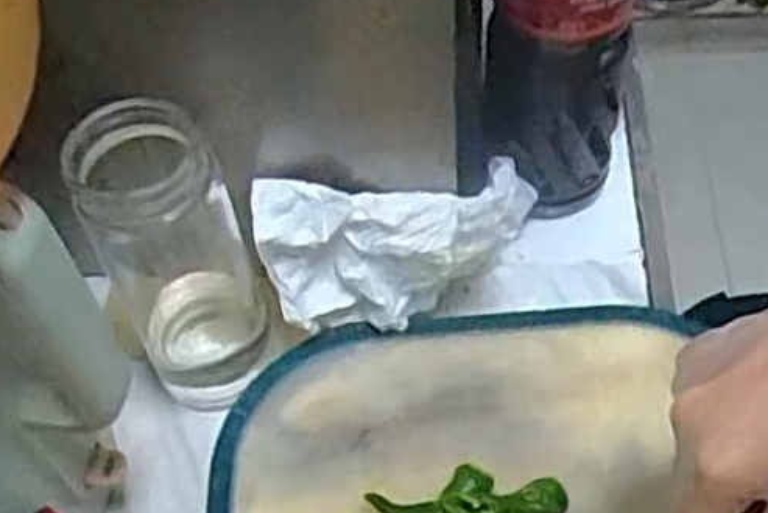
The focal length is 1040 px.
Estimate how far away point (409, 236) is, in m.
0.54
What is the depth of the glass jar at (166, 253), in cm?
53.2
